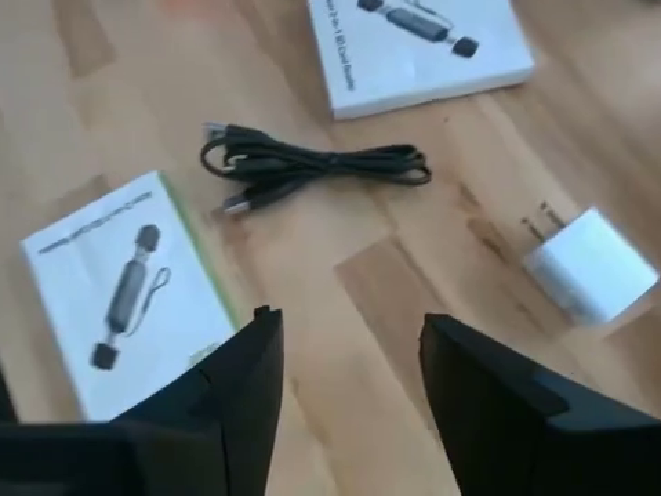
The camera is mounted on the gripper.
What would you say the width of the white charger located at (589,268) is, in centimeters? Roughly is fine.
4cm.

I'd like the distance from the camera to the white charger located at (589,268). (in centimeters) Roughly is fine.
20cm.

